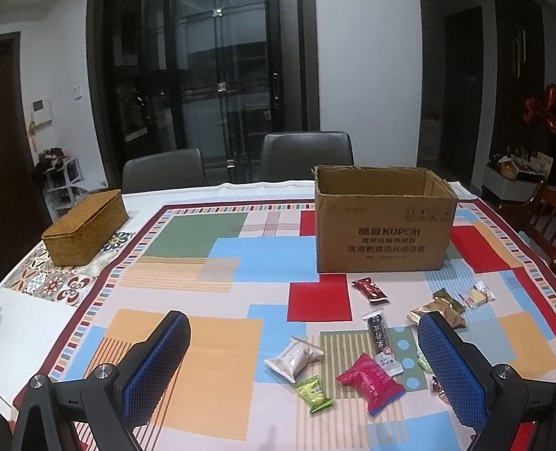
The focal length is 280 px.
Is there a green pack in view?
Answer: Yes.
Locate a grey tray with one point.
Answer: No grey tray in this image.
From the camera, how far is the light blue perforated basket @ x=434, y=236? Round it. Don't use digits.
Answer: No light blue perforated basket in view.
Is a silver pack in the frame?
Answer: Yes.
